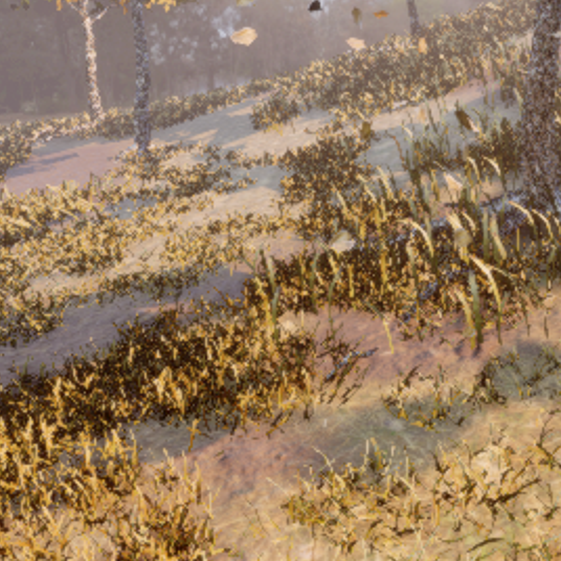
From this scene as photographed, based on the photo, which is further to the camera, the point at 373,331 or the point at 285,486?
the point at 373,331

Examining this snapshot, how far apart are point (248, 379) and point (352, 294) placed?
2383 mm

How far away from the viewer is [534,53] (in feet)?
33.8

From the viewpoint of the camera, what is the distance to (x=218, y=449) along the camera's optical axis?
783 centimetres

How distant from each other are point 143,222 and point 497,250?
12078 mm

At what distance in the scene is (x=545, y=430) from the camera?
268 inches

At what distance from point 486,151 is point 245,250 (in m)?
6.60

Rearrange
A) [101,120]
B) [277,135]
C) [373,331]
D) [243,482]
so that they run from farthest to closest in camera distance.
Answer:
[101,120], [277,135], [373,331], [243,482]

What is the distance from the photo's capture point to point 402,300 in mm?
10376

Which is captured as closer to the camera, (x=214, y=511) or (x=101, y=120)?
(x=214, y=511)

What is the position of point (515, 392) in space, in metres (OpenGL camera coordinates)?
(2.65, -1.25, -7.51)

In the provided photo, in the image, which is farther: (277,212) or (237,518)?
(277,212)

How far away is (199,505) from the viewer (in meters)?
6.95

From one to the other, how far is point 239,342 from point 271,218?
6.75 metres

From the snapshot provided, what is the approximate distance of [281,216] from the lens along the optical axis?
1560 cm

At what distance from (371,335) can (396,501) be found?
11.3 feet

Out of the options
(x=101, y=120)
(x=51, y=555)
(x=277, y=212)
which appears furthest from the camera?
(x=101, y=120)

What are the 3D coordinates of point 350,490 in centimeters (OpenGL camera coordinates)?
(68, -202, -651)

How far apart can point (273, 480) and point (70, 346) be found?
591 cm

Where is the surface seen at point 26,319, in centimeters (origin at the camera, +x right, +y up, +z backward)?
(-503, -75, -1338)

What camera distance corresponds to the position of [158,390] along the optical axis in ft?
28.4

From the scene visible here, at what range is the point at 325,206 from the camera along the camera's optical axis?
15.2 m

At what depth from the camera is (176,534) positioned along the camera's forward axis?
21.7 feet
